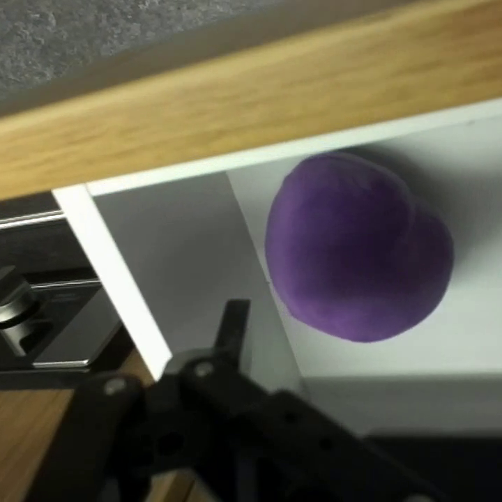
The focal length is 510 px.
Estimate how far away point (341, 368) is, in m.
0.299
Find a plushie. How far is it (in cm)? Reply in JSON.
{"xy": [358, 248], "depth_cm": 18.5}
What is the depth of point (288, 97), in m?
0.093
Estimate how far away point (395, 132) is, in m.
0.097
